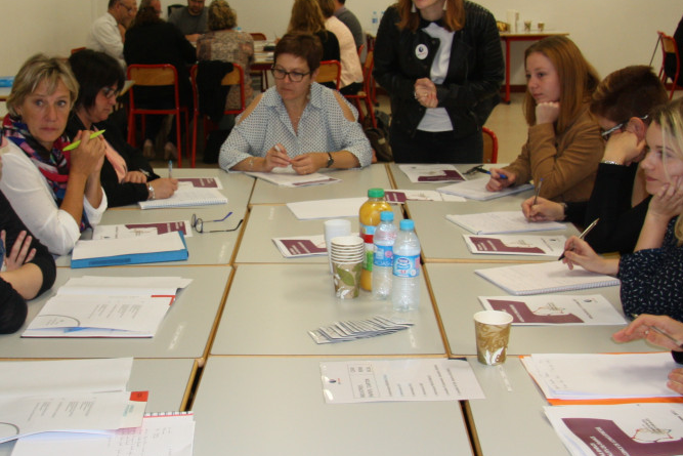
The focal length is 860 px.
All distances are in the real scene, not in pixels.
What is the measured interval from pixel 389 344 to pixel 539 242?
102 centimetres

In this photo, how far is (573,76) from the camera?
11.1 ft

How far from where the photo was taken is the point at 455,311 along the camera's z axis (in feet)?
7.51

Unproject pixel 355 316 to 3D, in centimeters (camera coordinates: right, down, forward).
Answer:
(3, 23, 226)

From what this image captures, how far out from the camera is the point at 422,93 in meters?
3.94

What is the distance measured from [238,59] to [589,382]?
19.3 feet

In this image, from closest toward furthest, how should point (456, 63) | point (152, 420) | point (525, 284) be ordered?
point (152, 420), point (525, 284), point (456, 63)

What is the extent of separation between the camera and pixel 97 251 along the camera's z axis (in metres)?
2.72

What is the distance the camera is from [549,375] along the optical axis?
6.24 ft

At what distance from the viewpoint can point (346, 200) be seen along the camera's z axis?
3.38 meters

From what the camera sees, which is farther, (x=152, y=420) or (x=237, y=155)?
(x=237, y=155)

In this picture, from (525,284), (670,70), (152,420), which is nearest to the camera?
(152,420)

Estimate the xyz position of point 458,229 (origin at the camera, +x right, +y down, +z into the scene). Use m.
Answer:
(0.40, 0.00, 3.08)

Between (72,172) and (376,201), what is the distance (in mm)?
1162

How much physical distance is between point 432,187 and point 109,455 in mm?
2397

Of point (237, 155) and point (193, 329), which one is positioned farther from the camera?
point (237, 155)

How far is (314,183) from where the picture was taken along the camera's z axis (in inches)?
147

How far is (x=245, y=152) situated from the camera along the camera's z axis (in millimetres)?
4052

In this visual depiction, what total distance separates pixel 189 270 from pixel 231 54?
4.96 m

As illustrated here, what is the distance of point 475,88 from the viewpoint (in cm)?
401

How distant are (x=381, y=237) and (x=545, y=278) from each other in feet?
1.80

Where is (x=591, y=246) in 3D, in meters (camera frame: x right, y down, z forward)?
(0.80, 0.06, 2.91)

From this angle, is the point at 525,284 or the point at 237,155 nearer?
the point at 525,284
